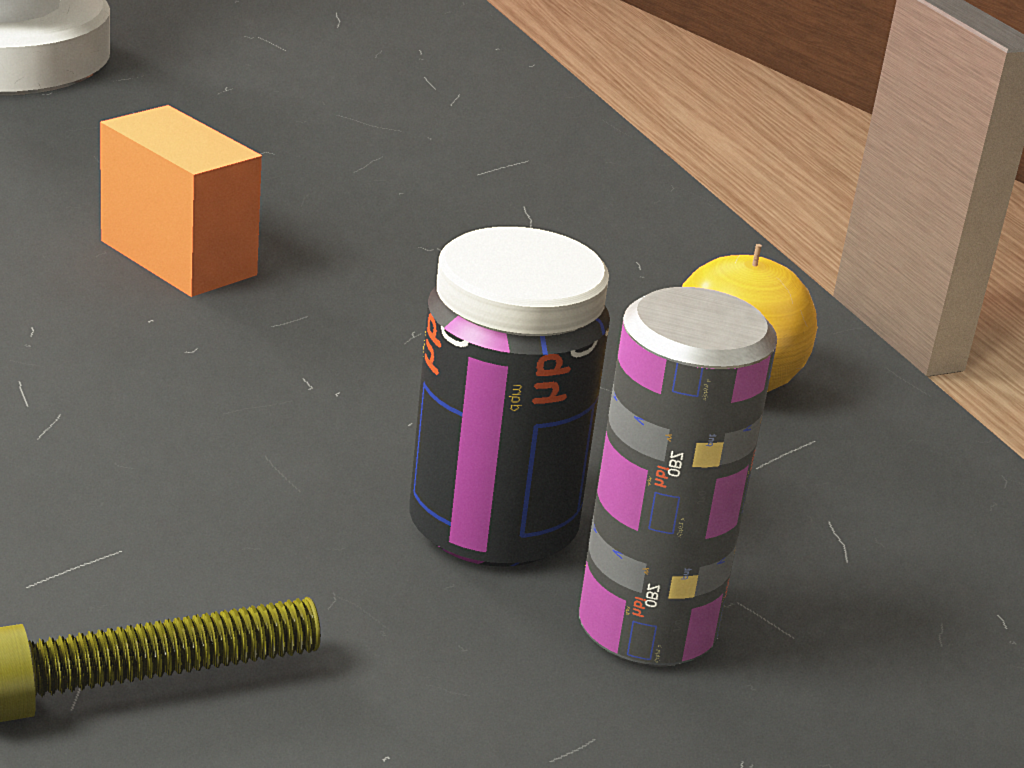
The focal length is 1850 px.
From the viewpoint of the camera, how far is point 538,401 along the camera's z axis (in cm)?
67.9

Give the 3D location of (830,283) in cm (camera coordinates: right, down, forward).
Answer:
(53.8, -17.0, 311.5)

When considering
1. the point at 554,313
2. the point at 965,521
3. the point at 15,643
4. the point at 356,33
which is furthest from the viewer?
the point at 356,33

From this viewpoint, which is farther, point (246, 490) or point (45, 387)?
point (45, 387)

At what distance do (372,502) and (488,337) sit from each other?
115 mm

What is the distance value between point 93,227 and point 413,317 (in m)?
0.179

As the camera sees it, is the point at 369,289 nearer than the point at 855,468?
No

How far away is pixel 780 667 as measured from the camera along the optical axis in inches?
27.00

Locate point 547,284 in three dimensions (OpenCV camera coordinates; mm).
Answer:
(13, -36, 673)

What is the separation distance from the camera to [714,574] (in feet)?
2.165

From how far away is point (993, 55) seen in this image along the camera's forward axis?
8.595 ft

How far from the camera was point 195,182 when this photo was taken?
85.7 cm

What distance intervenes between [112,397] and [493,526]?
0.648 ft

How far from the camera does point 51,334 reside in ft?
2.762

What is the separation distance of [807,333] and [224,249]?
28.1 cm

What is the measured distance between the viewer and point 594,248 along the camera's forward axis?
3.214 ft

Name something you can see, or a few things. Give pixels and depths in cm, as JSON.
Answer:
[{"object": "can", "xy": [675, 473], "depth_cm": 63.1}, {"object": "bolt", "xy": [149, 650], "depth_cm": 62.5}]

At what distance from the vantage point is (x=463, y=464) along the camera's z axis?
696 millimetres
